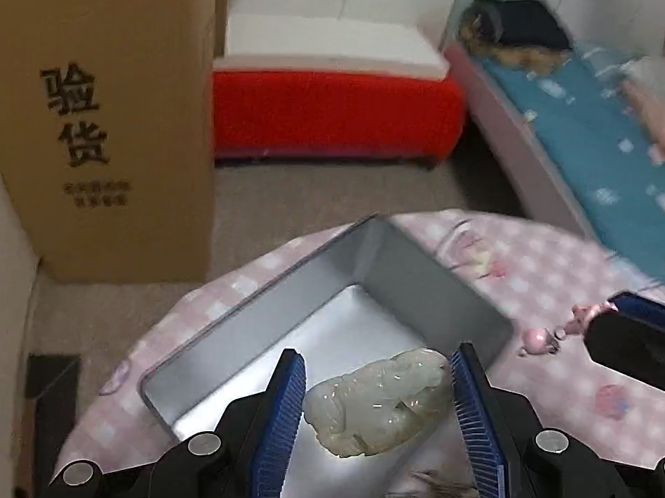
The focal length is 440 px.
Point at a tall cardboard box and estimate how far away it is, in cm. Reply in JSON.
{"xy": [93, 105], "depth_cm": 60.0}
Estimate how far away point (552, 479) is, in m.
0.067
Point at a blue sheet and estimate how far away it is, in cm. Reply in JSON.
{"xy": [627, 155], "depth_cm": 109.4}
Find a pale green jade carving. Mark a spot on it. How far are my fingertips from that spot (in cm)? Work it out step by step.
Where the fingertips would meet: pixel (373, 370), depth ≈ 13.1 cm
Pale green jade carving: pixel (374, 410), depth ≈ 11.4 cm
Ahead = object depth - fingertip depth = 11.4 - 13.1 = -1.7 cm
Right of the fingertips ≈ 0.0 cm
Down from the fingertips ≈ 0.7 cm
Distance = sqrt(ahead^2 + right^2 + down^2) = sqrt((-1.7)^2 + 0.0^2 + 0.7^2) = 1.8 cm
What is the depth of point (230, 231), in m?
1.154
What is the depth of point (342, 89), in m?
1.124
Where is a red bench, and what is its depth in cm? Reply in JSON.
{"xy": [336, 109], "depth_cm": 117.3}
